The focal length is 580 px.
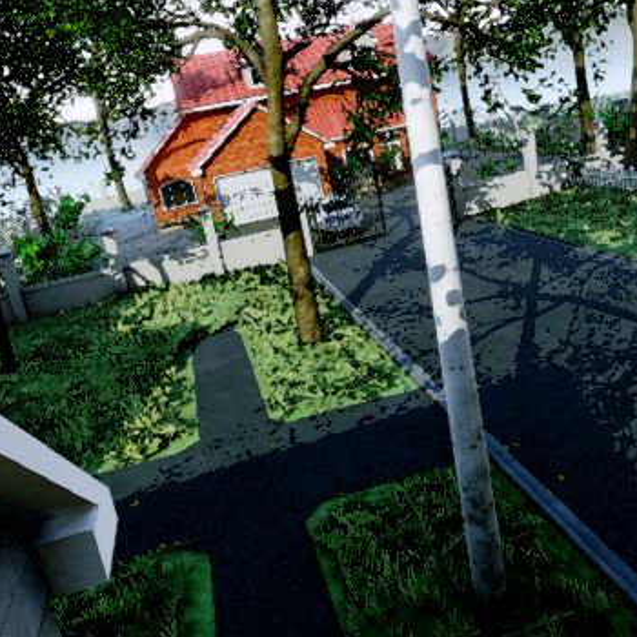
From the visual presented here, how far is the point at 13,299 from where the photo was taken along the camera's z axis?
19.2 meters

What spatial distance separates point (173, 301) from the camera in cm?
1784

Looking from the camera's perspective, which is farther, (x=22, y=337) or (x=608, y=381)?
(x=22, y=337)

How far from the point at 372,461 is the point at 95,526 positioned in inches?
249

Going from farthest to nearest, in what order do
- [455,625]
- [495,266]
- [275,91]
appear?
1. [495,266]
2. [275,91]
3. [455,625]

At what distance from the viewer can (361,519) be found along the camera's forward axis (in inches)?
305

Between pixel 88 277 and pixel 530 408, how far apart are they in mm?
15292

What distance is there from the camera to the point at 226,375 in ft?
41.6

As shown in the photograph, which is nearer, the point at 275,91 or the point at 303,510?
the point at 303,510

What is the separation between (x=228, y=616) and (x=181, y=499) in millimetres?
2373

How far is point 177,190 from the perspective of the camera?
3242cm

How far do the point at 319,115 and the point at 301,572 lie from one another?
28.9 m

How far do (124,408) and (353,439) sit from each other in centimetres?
485

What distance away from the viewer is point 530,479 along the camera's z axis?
8193 millimetres

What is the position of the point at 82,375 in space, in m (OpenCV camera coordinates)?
(-5.55, 1.24, 14.03)

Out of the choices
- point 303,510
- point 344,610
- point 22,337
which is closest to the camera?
point 344,610

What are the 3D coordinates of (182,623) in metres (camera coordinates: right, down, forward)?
(-1.48, 3.24, 6.94)

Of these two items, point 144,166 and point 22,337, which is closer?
point 22,337

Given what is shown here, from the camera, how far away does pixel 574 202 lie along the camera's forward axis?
20.4 meters

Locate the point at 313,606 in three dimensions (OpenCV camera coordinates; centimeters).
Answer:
(-5, 301, 681)

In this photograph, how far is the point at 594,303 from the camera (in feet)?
42.2

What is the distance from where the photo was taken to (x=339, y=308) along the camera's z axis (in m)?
15.6

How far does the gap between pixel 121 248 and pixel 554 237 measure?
21.4 metres
